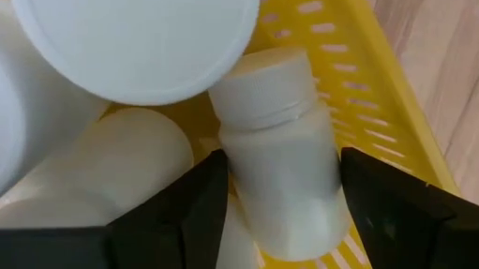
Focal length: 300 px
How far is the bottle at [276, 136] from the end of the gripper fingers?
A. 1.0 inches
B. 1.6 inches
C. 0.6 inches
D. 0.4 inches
A
